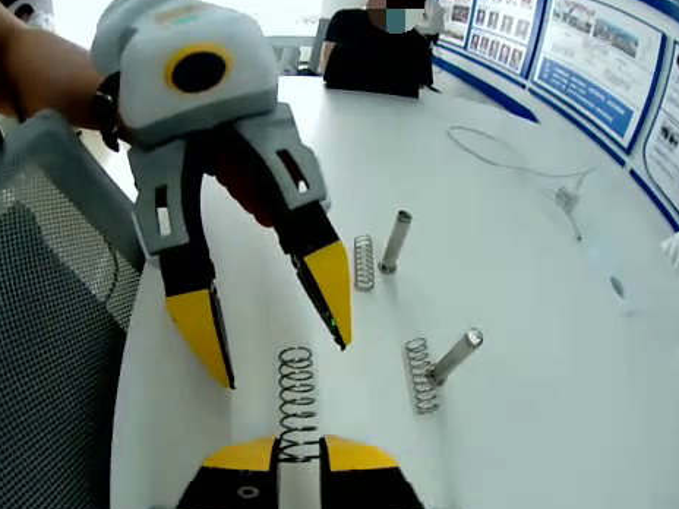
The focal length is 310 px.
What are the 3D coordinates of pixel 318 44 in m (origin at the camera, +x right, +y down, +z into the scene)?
(-0.064, -1.006, 1.221)

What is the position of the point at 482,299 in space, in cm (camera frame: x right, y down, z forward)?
(13.0, 3.6, 25.6)

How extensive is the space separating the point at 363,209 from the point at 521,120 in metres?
0.867

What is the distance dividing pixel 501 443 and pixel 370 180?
299mm

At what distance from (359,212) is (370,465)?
0.846ft

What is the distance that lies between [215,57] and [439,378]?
0.218 m

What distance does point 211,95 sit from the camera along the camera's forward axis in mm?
117

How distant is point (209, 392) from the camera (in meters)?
0.167

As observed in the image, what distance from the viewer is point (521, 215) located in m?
0.372

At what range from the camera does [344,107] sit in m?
0.541

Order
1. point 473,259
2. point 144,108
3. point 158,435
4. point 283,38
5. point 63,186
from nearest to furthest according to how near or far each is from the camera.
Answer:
point 144,108 < point 158,435 < point 63,186 < point 473,259 < point 283,38

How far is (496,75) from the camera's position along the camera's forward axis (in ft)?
8.089

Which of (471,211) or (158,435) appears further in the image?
(471,211)

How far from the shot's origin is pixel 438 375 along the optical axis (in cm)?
18.8

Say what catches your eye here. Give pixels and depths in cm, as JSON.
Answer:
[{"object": "loose spring", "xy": [297, 391], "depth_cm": 17.6}, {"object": "upright metal pin", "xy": [394, 242], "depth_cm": 23.6}]

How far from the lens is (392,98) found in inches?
25.08

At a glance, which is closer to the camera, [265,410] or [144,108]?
[144,108]

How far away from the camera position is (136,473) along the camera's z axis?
11.9 centimetres
